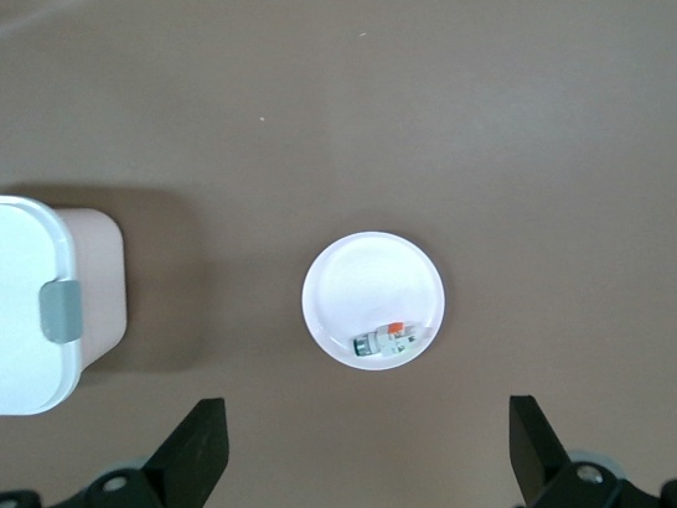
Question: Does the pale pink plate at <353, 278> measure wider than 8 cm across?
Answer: yes

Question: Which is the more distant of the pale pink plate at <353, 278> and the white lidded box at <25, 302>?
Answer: the pale pink plate

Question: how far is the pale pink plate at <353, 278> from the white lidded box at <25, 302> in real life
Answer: approximately 14.1 in

